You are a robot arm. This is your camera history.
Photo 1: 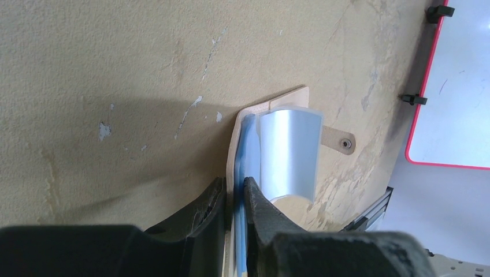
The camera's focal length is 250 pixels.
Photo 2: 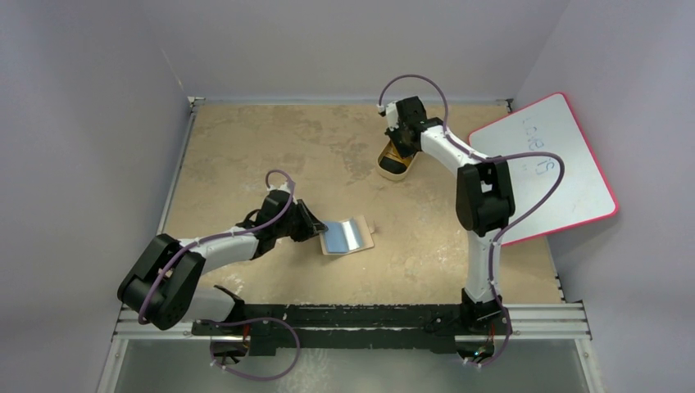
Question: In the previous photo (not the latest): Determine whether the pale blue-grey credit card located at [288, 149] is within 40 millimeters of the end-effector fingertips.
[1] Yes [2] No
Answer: 2

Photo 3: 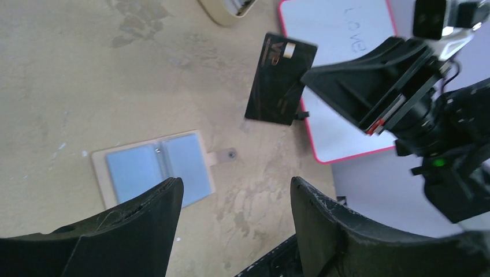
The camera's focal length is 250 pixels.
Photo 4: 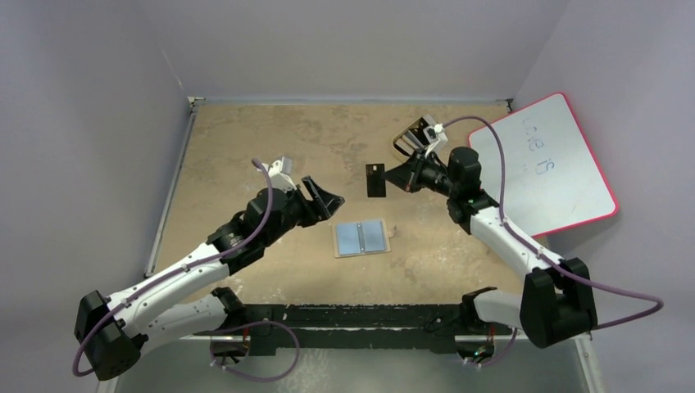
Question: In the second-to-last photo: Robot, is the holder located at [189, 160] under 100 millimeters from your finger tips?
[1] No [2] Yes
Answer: 1

